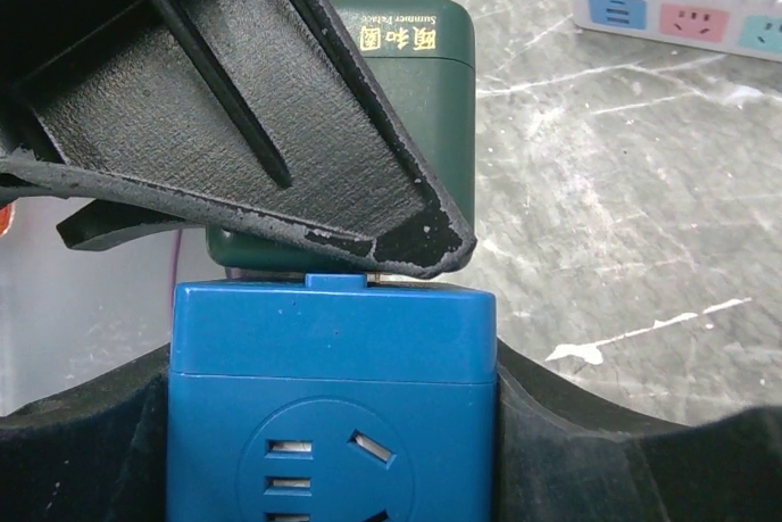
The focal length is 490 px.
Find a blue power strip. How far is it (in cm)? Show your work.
Pixel: (333, 372)
Endpoints: (169, 403), (495, 403)
Size in pixels = 495 - 169 = 326 px
True size: about 5.8 cm
Distance from the camera = focal length * true size / size in pixels = 490 * 5.8 / 326 = 8.7 cm
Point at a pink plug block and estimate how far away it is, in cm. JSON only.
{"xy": [695, 23], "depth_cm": 27.9}
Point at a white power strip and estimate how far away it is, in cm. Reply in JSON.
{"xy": [772, 23], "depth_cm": 25.3}
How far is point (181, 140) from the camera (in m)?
0.090
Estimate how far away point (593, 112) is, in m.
0.326
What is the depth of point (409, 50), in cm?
10.2
